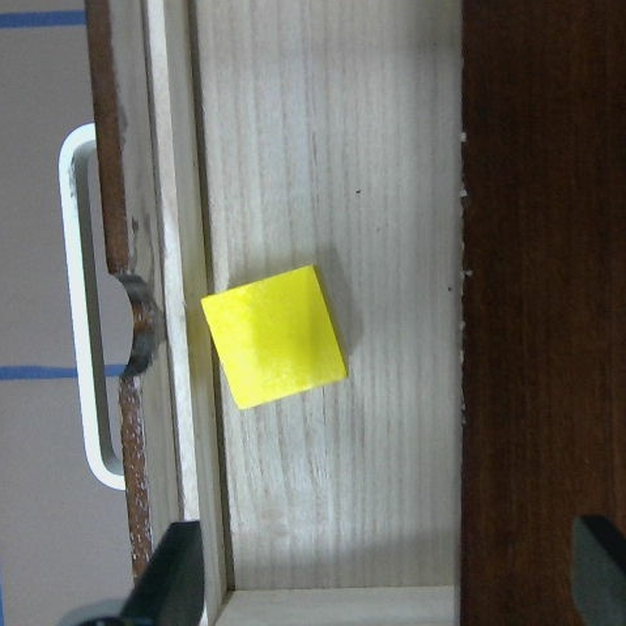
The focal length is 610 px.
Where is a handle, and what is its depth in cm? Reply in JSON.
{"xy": [79, 145], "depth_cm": 26.1}
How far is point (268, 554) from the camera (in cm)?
31.5
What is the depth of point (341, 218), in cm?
29.4
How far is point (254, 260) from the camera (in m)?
0.297
